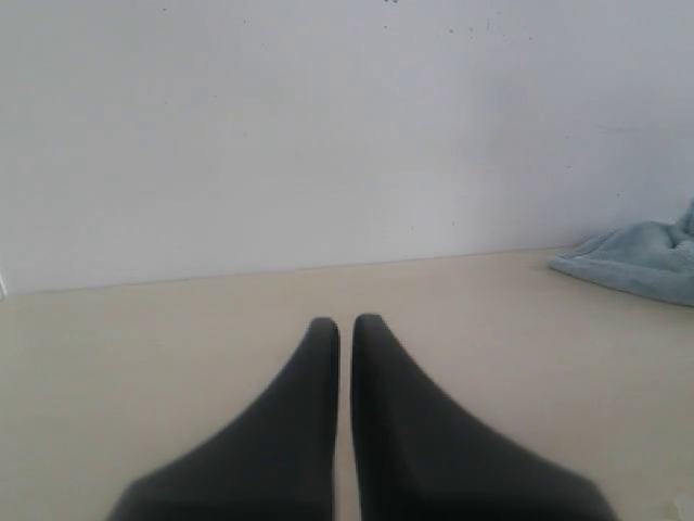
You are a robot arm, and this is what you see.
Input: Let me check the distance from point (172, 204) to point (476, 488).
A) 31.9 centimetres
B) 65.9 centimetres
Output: B) 65.9 centimetres
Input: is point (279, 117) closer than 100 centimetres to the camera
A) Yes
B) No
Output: A) Yes
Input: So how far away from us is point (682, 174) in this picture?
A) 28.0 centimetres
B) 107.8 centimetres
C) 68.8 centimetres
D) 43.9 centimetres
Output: C) 68.8 centimetres
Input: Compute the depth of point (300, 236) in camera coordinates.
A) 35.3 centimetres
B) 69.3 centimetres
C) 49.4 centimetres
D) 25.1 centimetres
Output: B) 69.3 centimetres
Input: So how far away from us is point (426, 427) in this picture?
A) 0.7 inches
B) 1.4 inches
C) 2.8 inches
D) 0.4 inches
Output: C) 2.8 inches
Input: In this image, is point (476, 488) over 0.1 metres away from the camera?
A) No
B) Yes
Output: A) No
